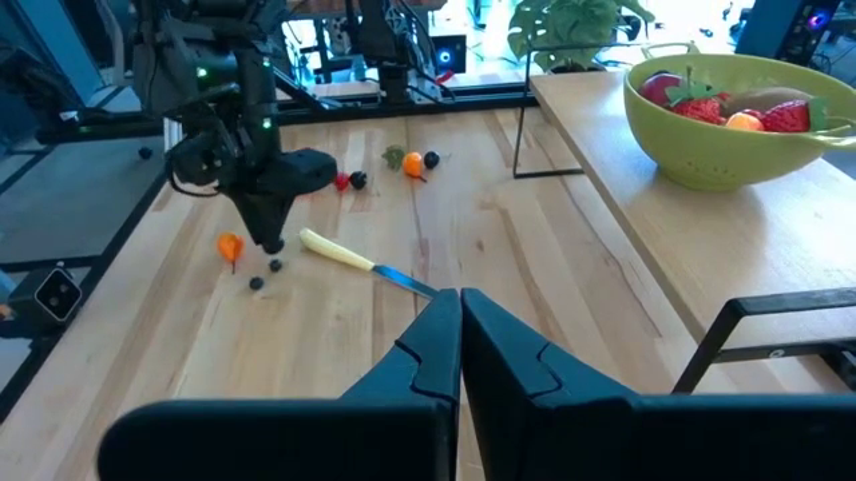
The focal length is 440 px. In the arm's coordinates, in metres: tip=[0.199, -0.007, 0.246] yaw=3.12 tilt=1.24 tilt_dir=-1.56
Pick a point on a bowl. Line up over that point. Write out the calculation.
Bowl: at (714, 158)
Going straight down, the gripper lands: below the picture
Gap right in the picture ≈ 0.175 m
Gap up in the picture ≈ 0.183 m
Picture right, in the arm's axes = (cos(yaw), sin(yaw)) = (cos(3.12), sin(3.12)) = (-1.000, 0.022)
Picture up, in the arm's axes = (-sin(yaw), cos(yaw)) = (-0.022, -1.000)
Move = gap right * picture right + gap up * picture up = 0.175 * (-1.000, 0.022) + 0.183 * (-0.022, -1.000) = (-0.179, -0.179) m
Target = tip + move = (0.199, -0.007) + (-0.179, -0.179) = (0.020, -0.186) m
Distance to move = sqrt((-0.179)^2 + (-0.179)^2) = 0.253 m
Lined up before moving (within 0.02 m)? 0.253 >= 0.02, so no
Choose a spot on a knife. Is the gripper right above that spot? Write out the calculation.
Knife: at (323, 246)
Going straight down, the gripper lands: below the picture
Gap right in the picture ≈ -0.152 m
Gap up in the picture ≈ 0.316 m
Picture right, in the arm's axes = (cos(yaw), sin(yaw)) = (cos(3.12), sin(3.12)) = (-1.000, 0.022)
Picture up, in the arm's axes = (-sin(yaw), cos(yaw)) = (-0.022, -1.000)
Move = gap right * picture right + gap up * picture up = -0.152 * (-1.000, 0.022) + 0.316 * (-0.022, -1.000) = (0.145, -0.319) m
Target = tip + move = (0.199, -0.007) + (0.145, -0.319) = (0.344, -0.326) m
Distance to move = sqrt(0.145^2 + (-0.319)^2) = 0.350 m
Lined up (within 0.02 m)? 0.350 >= 0.02, so no
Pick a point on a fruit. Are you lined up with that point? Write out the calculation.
Fruit: at (741, 120)
Going straight down, the gripper lands: below the picture
Gap right in the picture ≈ 0.191 m
Gap up in the picture ≈ 0.192 m
Picture right, in the arm's axes = (cos(yaw), sin(yaw)) = (cos(3.12), sin(3.12)) = (-1.000, 0.022)
Picture up, in the arm's axes = (-sin(yaw), cos(yaw)) = (-0.022, -1.000)
Move = gap right * picture right + gap up * picture up = 0.191 * (-1.000, 0.022) + 0.192 * (-0.022, -1.000) = (-0.195, -0.188) m
Target = tip + move = (0.199, -0.007) + (-0.195, -0.188) = (0.004, -0.195) m
Distance to move = sqrt((-0.195)^2 + (-0.188)^2) = 0.271 m
Lined up (within 0.02 m)? 0.271 >= 0.02, so no
